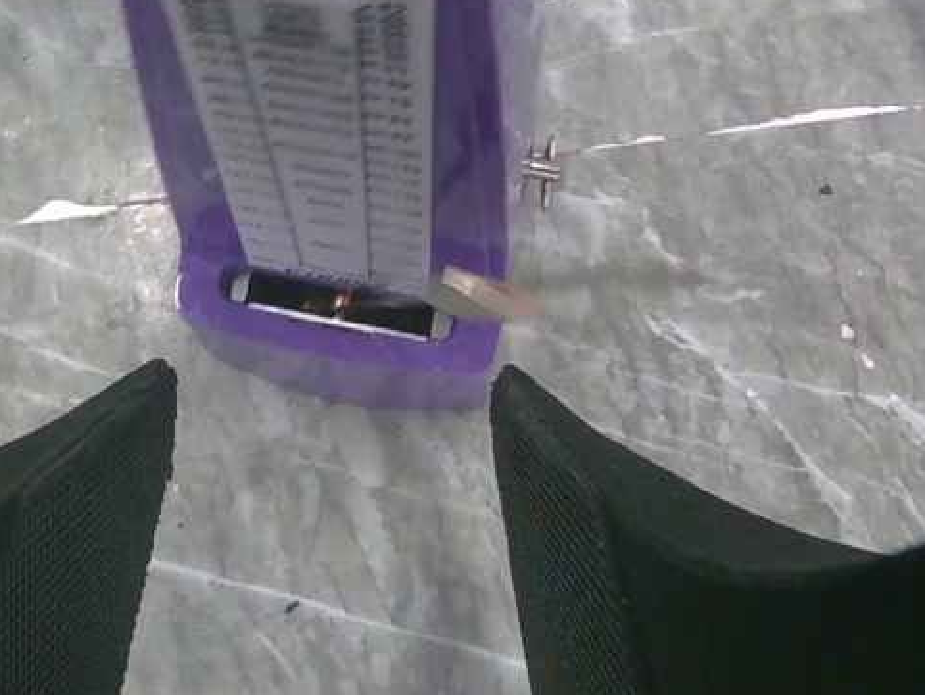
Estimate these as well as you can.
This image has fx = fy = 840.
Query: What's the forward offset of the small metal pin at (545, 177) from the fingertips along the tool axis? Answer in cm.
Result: Around 11.6 centimetres.
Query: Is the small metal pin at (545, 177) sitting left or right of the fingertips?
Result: Right.
